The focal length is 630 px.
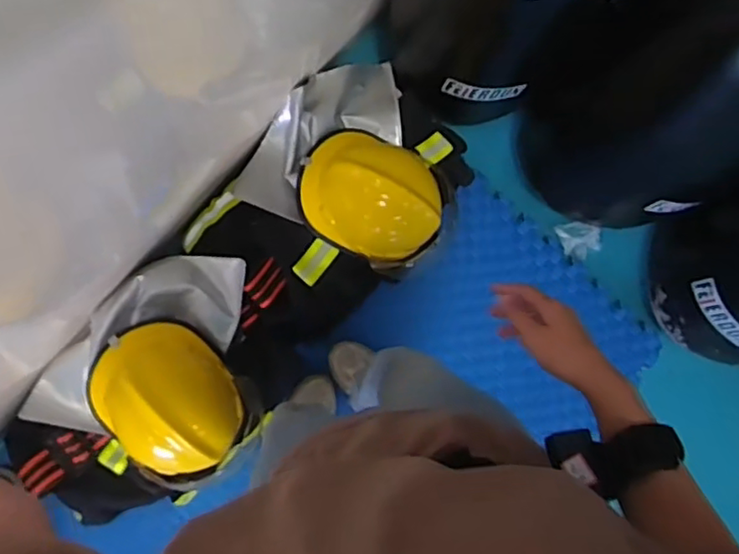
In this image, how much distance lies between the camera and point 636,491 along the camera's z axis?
477mm

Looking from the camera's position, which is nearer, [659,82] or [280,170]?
[659,82]

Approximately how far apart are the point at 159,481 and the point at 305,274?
0.493 metres

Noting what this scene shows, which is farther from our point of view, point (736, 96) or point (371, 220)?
point (371, 220)

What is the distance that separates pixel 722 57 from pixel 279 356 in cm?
93.8

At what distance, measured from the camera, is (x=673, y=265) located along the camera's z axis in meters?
1.390

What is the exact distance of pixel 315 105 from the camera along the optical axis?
131.4 cm

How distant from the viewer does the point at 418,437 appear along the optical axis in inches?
20.46

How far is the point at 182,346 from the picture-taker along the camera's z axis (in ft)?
3.883

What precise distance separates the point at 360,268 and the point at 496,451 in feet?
2.742

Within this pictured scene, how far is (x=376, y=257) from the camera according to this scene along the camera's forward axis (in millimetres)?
1302

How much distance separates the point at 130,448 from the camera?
113.1 centimetres

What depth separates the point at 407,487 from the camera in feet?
1.236

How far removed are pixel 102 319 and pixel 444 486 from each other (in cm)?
99.4

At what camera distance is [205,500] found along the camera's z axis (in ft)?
4.216

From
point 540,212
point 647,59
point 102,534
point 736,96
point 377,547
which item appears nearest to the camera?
point 377,547

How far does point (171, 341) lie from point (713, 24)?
3.425 feet

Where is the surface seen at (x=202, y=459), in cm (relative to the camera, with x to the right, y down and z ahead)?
(-31.4, 34.2, 117.4)

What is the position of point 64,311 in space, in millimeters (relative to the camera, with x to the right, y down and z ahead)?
(-578, 66, 1178)

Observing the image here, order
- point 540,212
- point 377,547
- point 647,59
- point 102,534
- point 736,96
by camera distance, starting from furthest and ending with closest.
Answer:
point 540,212, point 102,534, point 647,59, point 736,96, point 377,547

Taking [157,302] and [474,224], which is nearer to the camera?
[157,302]

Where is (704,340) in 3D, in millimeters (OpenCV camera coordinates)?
(737, 139, 1402)

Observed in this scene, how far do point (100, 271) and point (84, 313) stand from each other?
92mm
